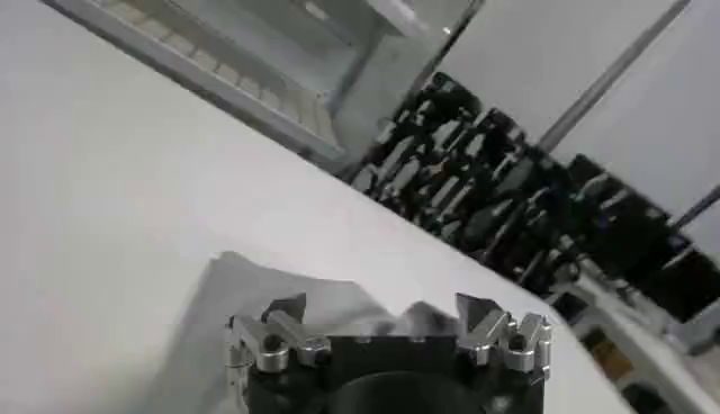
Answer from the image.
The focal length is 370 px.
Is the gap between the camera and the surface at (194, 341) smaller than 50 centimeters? Yes.
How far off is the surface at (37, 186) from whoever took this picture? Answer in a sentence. The surface at (37, 186) lies at roughly 25.7 centimeters from the camera.
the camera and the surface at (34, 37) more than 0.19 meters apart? Yes.
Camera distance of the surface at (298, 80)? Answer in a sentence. The surface at (298, 80) has a depth from the camera of 123.6 centimeters.
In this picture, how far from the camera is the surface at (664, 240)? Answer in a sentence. From where the picture was taken, the surface at (664, 240) is about 159.2 centimeters away.
